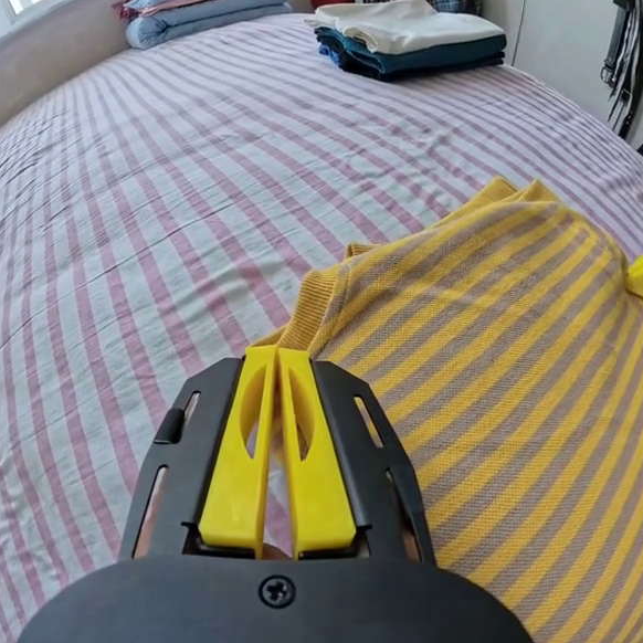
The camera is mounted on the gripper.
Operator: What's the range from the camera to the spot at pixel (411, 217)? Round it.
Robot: Measured from the camera, the spot at pixel (411, 217) is 30 cm away.
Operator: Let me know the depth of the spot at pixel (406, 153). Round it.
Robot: The spot at pixel (406, 153) sits 35 cm from the camera.
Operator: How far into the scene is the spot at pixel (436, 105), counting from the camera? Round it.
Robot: From the viewpoint of this photo, the spot at pixel (436, 105) is 43 cm away.
